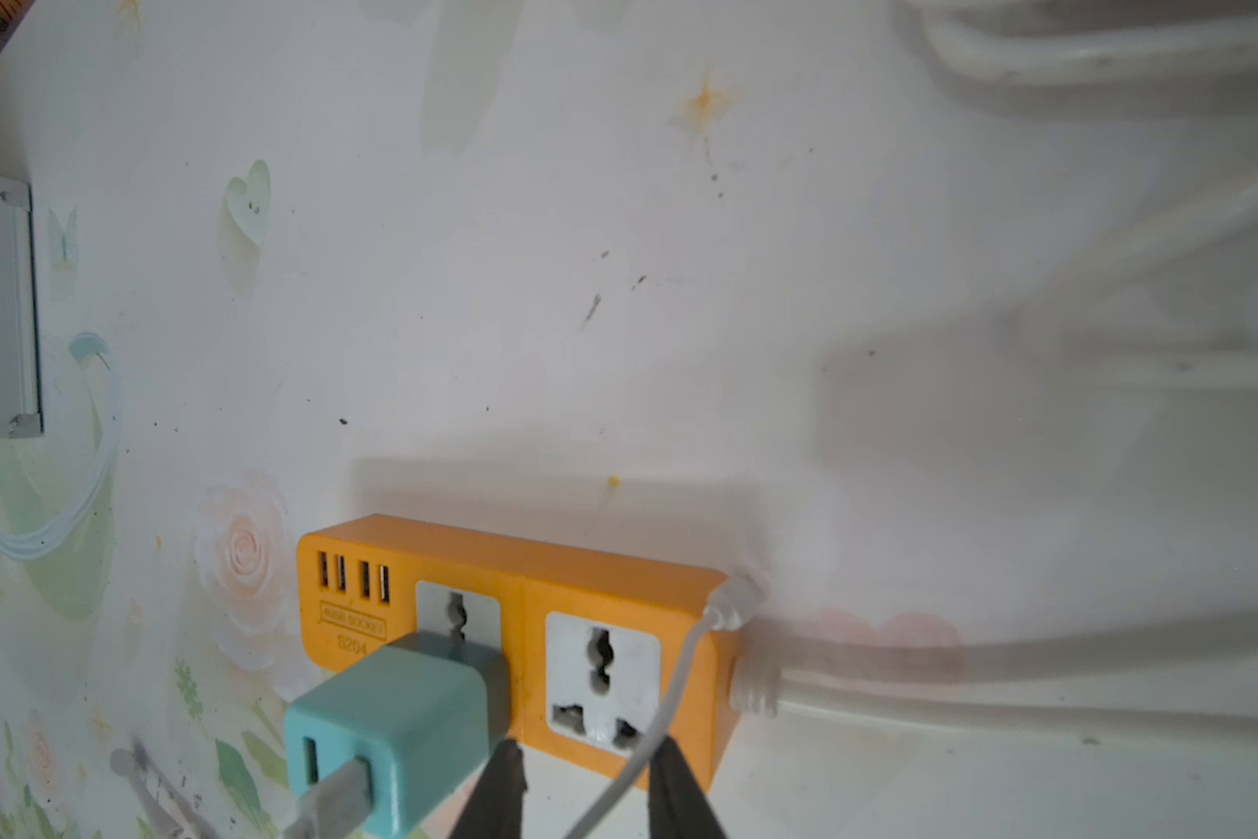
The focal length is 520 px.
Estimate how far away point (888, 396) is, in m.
0.131
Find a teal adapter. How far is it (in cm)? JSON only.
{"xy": [413, 713], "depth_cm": 12.9}
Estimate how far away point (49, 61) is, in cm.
31.6
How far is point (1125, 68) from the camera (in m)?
0.095
